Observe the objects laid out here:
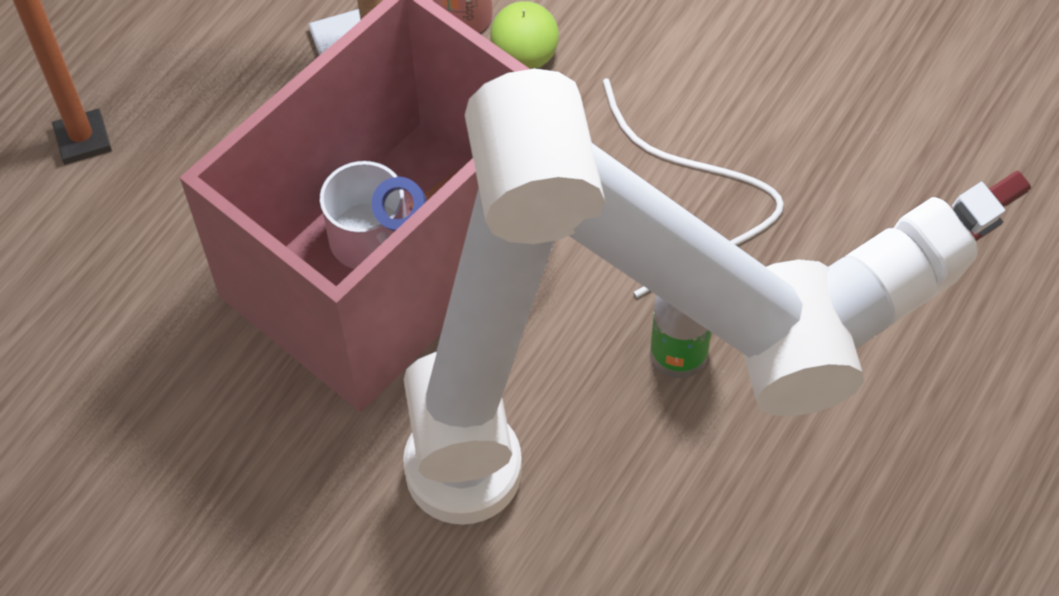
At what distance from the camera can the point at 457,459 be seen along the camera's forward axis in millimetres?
1588

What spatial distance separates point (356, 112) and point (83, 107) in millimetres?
343

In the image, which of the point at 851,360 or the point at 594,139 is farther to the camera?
the point at 594,139

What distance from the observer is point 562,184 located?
1.229 metres

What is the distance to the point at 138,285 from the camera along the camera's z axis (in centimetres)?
183.2

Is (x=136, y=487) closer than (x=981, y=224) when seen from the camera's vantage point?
No

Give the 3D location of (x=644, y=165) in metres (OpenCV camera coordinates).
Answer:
(0.122, -0.141, 1.895)

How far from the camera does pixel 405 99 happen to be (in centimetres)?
186.3

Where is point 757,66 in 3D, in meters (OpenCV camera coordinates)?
(0.249, -0.253, 1.957)

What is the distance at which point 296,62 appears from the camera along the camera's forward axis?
6.457ft

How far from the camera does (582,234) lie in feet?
4.220

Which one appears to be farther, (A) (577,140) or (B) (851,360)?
(B) (851,360)

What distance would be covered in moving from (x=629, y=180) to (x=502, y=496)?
485 mm

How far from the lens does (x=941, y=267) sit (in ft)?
4.552

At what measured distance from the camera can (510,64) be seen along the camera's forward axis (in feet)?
5.545

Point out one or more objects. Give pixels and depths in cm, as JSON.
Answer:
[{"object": "mug", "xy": [355, 211], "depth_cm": 186.4}]

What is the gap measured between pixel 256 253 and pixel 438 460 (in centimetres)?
25.3

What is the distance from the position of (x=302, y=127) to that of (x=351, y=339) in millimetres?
230
